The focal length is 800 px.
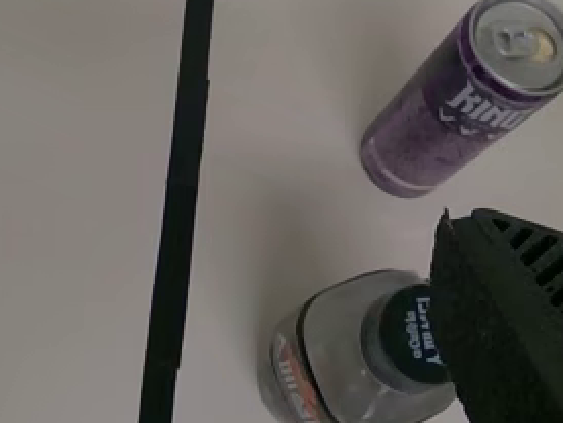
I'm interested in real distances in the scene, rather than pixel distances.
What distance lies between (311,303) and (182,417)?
12.8cm

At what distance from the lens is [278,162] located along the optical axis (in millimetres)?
494

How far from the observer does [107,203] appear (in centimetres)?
46.1

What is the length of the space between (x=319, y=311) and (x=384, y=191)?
0.566 ft

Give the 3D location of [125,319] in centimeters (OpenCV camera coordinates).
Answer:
(-8.7, 6.0, 44.4)

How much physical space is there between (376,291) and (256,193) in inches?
6.45

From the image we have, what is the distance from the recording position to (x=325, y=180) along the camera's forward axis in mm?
497

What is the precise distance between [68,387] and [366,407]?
17.7 centimetres

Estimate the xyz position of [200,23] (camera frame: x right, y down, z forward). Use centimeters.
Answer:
(-5.2, -12.1, 51.0)

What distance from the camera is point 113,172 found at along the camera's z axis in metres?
0.467

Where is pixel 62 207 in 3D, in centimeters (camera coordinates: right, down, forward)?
(-12.7, -0.2, 45.4)

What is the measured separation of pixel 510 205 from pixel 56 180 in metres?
0.284

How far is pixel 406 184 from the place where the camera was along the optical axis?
487mm

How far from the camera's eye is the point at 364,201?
1.638 ft

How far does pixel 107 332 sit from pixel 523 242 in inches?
14.24

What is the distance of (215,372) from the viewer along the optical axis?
447 millimetres

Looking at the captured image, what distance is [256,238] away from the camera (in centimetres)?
47.6

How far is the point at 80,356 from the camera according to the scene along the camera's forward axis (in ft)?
1.419
